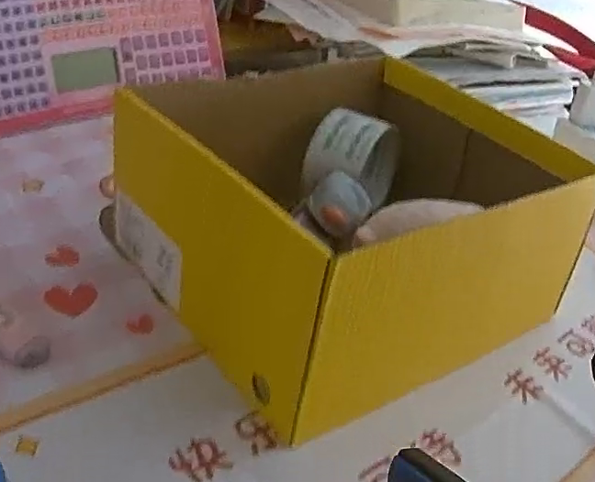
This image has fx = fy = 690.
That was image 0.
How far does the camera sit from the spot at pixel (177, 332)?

approximately 40.1 cm

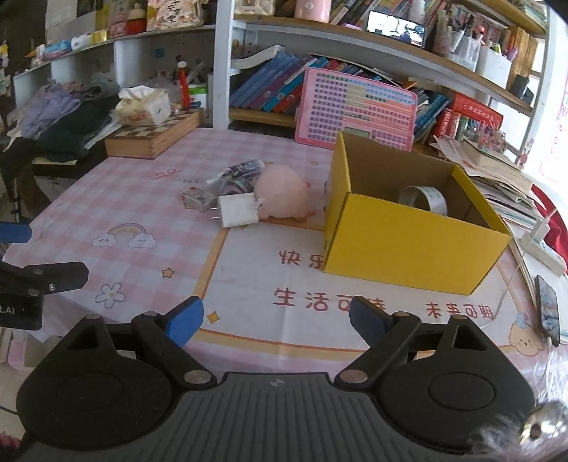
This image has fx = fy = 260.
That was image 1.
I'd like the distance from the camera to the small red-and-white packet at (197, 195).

approximately 40.1 cm

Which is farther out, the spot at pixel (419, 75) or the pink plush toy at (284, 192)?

the spot at pixel (419, 75)

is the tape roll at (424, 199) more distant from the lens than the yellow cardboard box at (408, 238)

yep

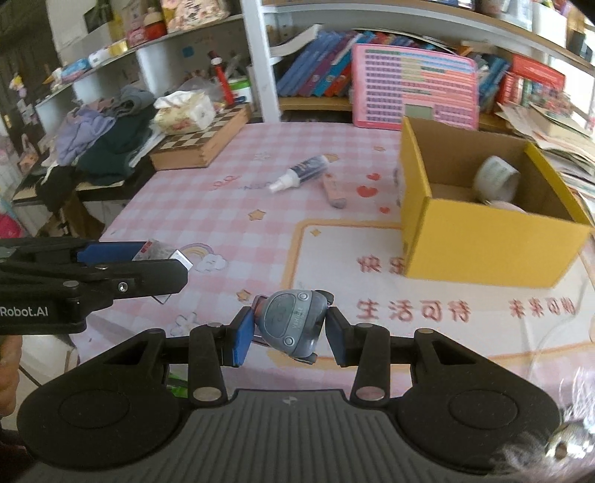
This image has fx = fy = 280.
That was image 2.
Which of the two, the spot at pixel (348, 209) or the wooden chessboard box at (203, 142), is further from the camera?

the wooden chessboard box at (203, 142)

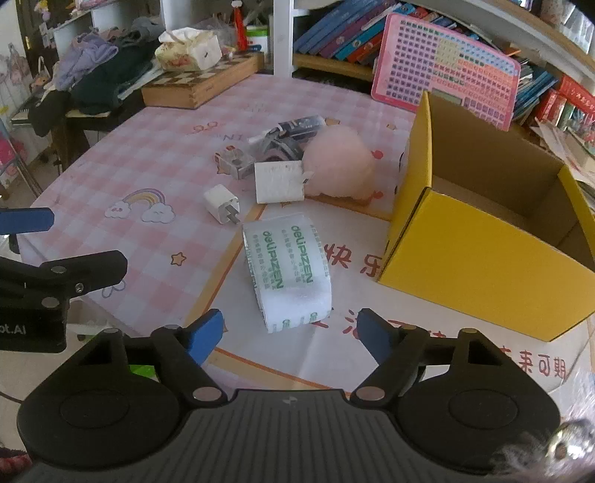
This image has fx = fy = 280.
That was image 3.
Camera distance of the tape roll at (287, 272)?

approximately 16.4 cm

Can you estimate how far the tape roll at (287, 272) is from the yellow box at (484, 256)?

approximately 14.4 cm

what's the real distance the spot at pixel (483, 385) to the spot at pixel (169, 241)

approximately 28.1 cm

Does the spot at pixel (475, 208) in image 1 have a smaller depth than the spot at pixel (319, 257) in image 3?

nope

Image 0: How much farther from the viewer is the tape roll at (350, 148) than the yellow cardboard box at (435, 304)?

approximately 13.6 cm

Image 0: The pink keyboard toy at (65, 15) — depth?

approximately 62.1 cm

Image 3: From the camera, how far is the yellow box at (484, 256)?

approximately 16.7 cm

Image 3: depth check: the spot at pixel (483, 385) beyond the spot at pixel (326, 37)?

nope

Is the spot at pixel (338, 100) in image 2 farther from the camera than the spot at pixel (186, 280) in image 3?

yep

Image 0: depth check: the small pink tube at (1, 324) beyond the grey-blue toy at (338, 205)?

nope

